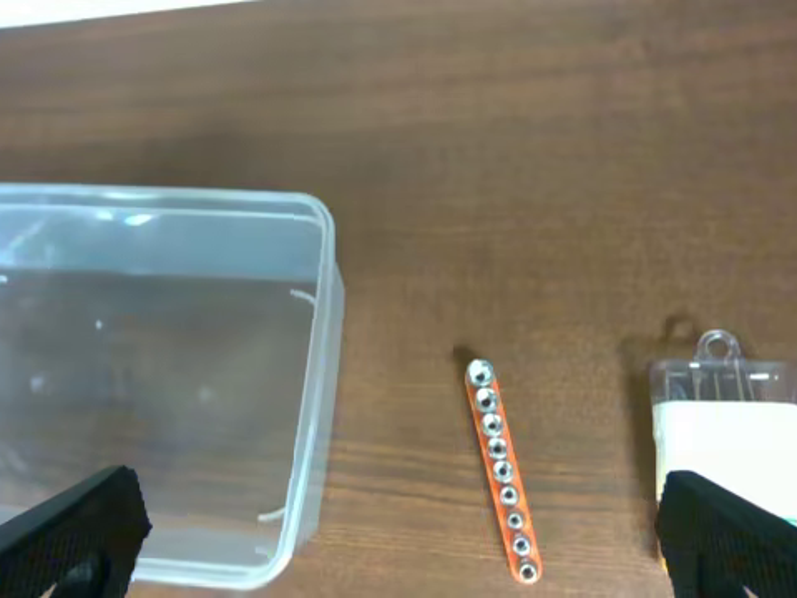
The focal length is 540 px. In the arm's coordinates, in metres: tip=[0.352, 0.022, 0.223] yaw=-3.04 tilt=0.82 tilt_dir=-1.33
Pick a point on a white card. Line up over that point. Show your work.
White card: at (729, 436)
Spot straight below the gripper: (456, 509)
Error right in the picture ≈ 0.139 m
Error up in the picture ≈ 0.034 m
Picture right, in the arm's axes = (cos(yaw), sin(yaw)) = (cos(-3.04), sin(-3.04)) = (-0.995, -0.101)
Picture up, in the arm's axes = (-sin(yaw), cos(yaw)) = (0.101, -0.995)
Move = error right * picture right + error up * picture up = 0.139 * (-0.995, -0.101) + 0.034 * (0.101, -0.995) = (-0.135, -0.048) m
Goal = tip + move = (0.352, 0.022) + (-0.135, -0.048) = (0.217, -0.026) m
Distance to move = sqrt((-0.135)^2 + (-0.048)^2) = 0.143 m
Lined up before the move (within 0.02 m)? 0.143 >= 0.02, so no
